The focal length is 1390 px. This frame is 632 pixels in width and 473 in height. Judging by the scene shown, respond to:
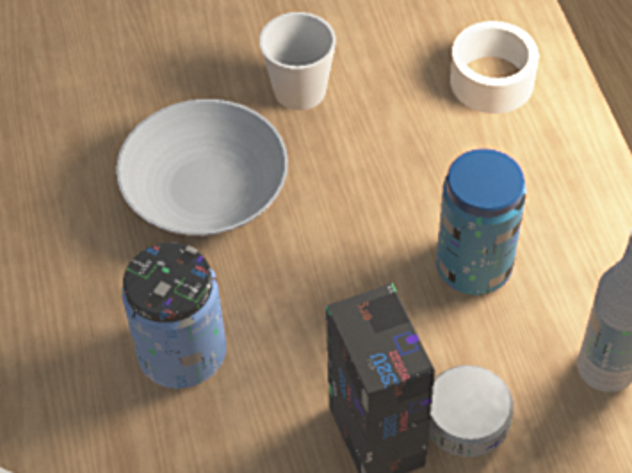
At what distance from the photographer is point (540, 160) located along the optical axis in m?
1.505

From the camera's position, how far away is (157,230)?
1462 mm

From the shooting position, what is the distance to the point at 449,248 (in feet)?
4.457

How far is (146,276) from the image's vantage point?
1.268 metres

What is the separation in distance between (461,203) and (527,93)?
29.9cm

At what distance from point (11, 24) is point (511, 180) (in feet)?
2.159

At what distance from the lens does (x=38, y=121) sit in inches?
60.98

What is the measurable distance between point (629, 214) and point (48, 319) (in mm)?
612

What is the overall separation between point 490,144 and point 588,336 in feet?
0.992

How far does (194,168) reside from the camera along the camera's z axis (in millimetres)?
1503

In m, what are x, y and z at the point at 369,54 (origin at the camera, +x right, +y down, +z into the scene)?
(0.062, -0.210, 1.598)

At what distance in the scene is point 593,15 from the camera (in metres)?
2.504

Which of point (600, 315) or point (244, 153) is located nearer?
point (600, 315)

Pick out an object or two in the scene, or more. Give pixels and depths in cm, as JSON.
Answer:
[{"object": "cup", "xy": [298, 48], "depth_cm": 155.6}, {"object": "jar", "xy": [479, 221], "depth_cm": 130.0}, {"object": "bottle", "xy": [623, 312], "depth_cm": 122.5}]

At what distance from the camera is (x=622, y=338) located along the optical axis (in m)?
1.257

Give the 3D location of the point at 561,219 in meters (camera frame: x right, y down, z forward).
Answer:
(0.261, -0.018, 1.460)
